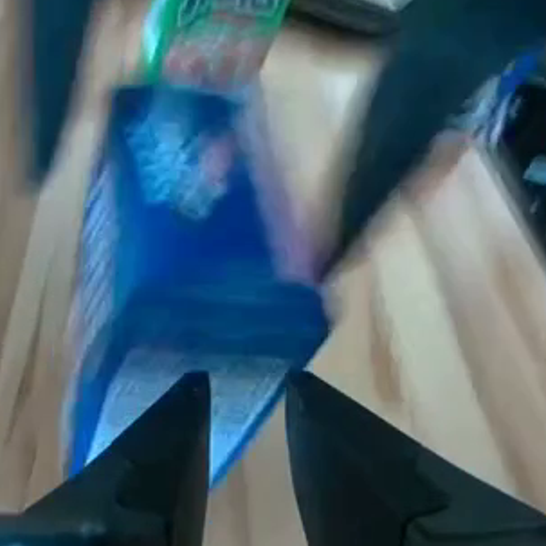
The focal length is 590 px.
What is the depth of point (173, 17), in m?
0.344
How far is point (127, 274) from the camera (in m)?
0.107
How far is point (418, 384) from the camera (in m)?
0.276
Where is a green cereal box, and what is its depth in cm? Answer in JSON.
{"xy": [217, 6], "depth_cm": 34.2}
